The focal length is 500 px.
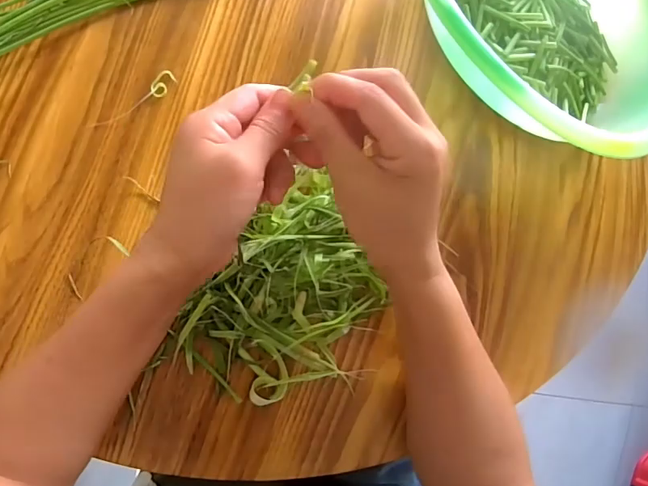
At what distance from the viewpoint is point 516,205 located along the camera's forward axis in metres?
0.405

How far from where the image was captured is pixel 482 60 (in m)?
0.318

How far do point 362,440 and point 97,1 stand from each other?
1.380 feet

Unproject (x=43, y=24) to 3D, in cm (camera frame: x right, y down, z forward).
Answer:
(-23.2, -19.5, 35.0)

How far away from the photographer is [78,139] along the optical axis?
1.132 feet

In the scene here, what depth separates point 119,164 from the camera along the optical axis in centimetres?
34.6

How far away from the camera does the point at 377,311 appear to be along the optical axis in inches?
14.31

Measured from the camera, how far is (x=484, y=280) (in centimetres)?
38.8

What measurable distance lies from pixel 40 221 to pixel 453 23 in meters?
0.335

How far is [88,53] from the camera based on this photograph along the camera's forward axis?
359mm

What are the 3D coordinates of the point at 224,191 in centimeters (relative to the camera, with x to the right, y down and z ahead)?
(-5.0, -2.6, 24.4)

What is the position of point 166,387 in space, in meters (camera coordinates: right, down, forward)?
(-0.109, 0.104, 0.328)

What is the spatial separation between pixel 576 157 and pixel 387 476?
349 millimetres

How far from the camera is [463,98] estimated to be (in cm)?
41.2

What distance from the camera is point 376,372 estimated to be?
1.177 ft
